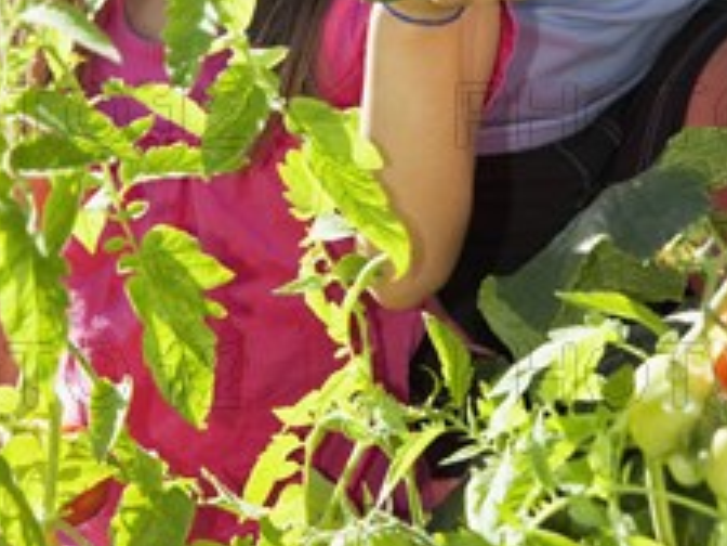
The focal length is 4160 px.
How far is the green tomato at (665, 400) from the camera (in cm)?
150.9
